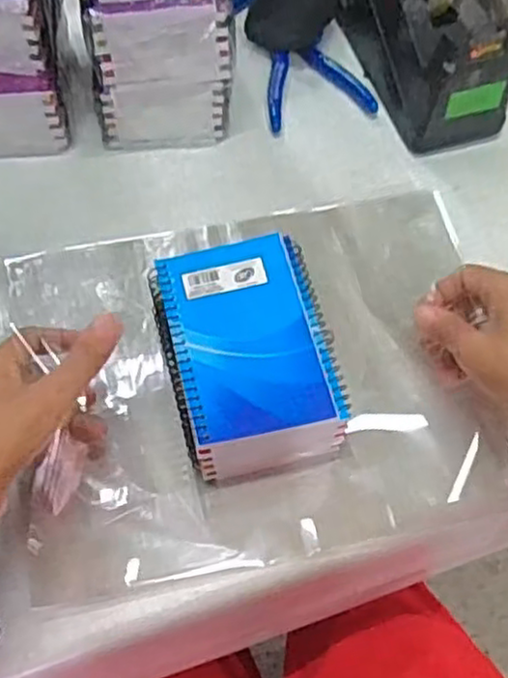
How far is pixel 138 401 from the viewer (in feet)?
1.534

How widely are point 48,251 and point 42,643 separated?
0.857ft

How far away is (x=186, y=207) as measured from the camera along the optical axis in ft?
1.786

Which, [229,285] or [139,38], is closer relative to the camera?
[229,285]

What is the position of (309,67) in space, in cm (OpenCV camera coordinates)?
(4.6, -21.9, 61.7)

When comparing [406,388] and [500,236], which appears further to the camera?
[500,236]

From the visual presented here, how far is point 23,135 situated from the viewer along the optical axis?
0.544 metres

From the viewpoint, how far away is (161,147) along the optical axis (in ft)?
1.886

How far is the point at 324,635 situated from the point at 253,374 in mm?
308

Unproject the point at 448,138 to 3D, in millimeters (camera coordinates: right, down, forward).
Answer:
(147, -148, 559)

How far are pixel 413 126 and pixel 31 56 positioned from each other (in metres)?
0.277

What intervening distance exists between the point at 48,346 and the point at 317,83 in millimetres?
328

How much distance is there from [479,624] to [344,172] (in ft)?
2.943

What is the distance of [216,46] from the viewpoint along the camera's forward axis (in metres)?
0.511

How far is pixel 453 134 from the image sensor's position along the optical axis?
1.833ft

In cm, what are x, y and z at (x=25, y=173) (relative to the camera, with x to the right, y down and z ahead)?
(-16.8, -11.9, 54.6)

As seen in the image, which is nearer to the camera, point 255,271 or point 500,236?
point 255,271

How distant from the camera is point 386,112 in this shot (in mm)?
589

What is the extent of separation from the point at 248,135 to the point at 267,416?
26.9 cm

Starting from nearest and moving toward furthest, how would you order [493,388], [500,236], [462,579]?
[493,388], [500,236], [462,579]

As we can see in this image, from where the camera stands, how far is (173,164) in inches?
22.24

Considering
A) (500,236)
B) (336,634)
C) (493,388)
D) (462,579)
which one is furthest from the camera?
(462,579)

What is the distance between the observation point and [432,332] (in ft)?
1.468
